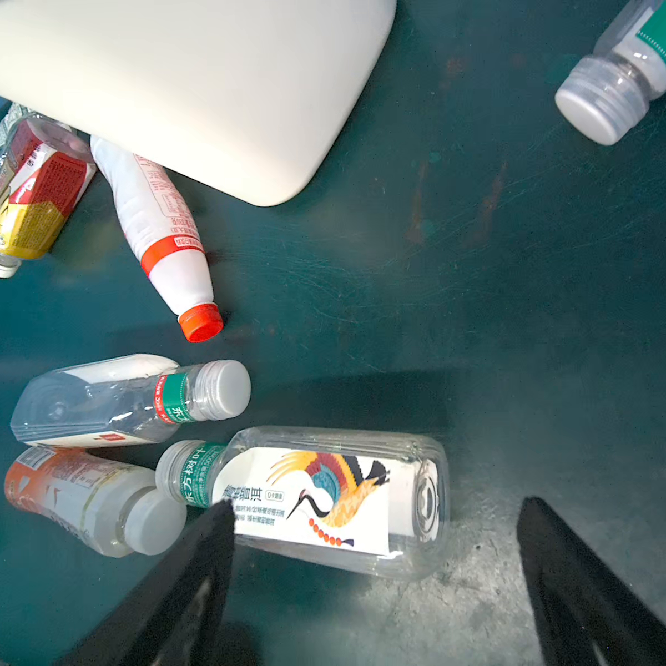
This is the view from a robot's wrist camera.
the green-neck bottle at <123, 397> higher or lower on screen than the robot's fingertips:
Higher
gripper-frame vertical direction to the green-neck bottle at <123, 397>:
Down
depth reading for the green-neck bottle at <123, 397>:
10.9 in
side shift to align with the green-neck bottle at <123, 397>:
Left by 7.1 in
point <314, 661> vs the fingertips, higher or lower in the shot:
Lower
